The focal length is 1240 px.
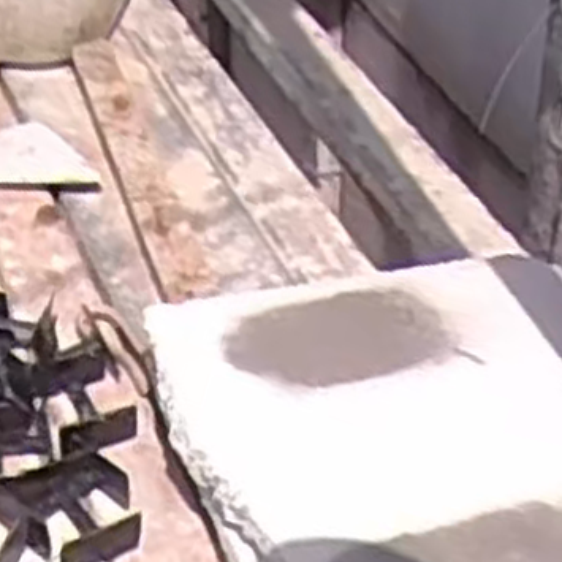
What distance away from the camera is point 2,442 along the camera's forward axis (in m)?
0.965

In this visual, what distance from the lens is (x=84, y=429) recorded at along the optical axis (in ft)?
3.146

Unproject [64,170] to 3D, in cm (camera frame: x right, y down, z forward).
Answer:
(-22.7, -11.7, 130.6)

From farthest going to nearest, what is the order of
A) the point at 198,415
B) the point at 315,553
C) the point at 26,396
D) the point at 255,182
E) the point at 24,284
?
the point at 255,182, the point at 24,284, the point at 26,396, the point at 198,415, the point at 315,553

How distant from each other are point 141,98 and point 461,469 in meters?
0.755

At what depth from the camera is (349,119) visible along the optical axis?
4.486ft

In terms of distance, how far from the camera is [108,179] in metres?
1.274

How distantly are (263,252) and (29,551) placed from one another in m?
0.401

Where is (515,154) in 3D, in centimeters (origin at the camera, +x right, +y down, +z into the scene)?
(31.1, -16.8, 162.6)

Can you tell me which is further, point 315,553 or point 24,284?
point 24,284

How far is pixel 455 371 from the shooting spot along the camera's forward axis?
89.8 centimetres

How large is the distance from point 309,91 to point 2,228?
41.9 centimetres

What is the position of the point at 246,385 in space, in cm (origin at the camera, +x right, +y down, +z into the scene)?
(-2.4, 7.4, 88.0)

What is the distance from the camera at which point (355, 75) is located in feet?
4.684

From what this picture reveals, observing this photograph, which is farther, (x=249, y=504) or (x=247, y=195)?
(x=247, y=195)

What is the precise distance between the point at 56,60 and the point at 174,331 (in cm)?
64.6

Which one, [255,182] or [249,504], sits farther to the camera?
[255,182]

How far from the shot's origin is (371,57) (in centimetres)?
207.1

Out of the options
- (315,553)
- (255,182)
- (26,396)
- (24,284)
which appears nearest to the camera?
(315,553)

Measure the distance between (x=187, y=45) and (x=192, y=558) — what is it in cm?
81.7

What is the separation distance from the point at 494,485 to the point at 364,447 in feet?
0.296

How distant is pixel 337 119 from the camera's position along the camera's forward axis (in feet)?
4.532

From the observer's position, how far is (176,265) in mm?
1101
